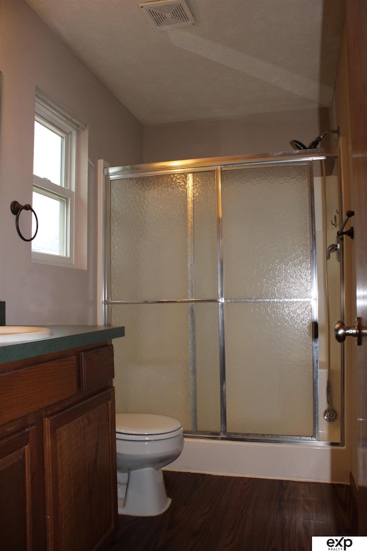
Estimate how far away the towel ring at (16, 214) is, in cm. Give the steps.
Edge pixels: (17, 201), (29, 242)
Actual size ≈ 19.8 cm
Size in pixels = √((29 - 17)² + (242 - 201)²) = 43 px
Focal length ≈ 470 px
Distance from the camera = focal length × actual size / size in pixels = 470 × 19.8 / 43 = 216.4 cm
